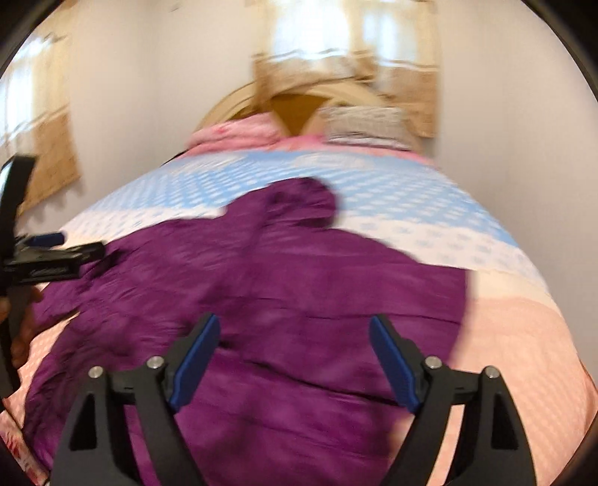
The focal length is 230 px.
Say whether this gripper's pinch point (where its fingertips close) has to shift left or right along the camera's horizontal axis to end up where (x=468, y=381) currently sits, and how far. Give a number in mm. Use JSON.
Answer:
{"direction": "right", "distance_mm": 64}

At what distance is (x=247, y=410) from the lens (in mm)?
153

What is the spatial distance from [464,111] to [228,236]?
1.904m

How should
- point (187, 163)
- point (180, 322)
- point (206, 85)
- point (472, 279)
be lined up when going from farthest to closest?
point (206, 85)
point (187, 163)
point (472, 279)
point (180, 322)

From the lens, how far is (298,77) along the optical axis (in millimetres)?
1268

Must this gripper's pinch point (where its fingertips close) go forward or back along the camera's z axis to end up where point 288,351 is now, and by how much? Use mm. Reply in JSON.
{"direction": "forward", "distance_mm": 75}

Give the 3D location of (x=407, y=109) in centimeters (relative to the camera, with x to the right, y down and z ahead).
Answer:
(84.8, -106.8, 127.1)

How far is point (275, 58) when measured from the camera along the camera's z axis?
3.983 ft

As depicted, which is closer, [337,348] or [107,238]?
[337,348]

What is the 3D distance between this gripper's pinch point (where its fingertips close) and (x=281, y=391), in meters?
0.088

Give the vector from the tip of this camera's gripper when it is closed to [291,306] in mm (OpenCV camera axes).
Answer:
(-2, 21, 125)

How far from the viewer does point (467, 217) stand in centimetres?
47.3

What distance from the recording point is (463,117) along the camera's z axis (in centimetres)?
113.2

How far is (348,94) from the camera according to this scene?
4.261 ft

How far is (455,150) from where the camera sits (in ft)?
4.309

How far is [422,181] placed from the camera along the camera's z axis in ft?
2.273

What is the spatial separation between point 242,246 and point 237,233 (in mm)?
40

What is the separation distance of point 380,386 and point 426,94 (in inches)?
72.86

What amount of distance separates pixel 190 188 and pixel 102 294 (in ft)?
1.703

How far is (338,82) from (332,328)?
1.684m

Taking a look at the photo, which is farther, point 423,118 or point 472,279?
point 423,118

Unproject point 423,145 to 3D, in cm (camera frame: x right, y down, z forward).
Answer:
(99.9, -83.7, 138.8)

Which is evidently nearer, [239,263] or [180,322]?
[180,322]

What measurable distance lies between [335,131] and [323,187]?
3.273 feet

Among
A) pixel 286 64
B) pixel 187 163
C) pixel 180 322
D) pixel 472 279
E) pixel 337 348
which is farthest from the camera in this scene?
pixel 286 64

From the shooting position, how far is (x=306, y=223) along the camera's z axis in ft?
1.290

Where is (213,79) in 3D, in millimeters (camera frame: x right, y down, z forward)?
(-650, -1455, 1408)
